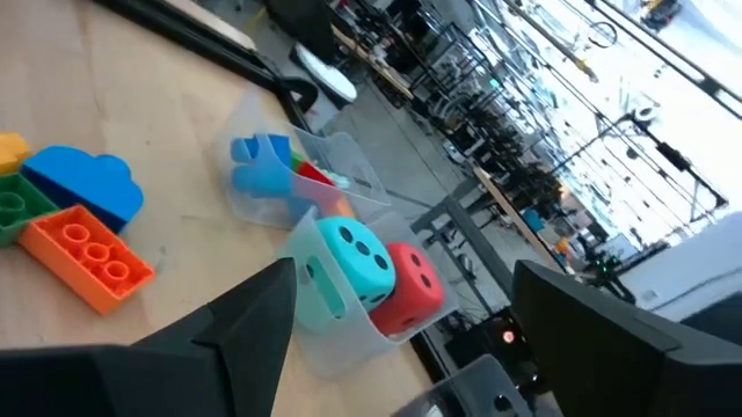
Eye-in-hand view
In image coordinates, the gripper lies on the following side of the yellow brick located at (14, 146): right.
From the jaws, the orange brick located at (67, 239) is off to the left as seen in the photo.
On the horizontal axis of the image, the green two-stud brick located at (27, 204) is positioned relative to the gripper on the left.
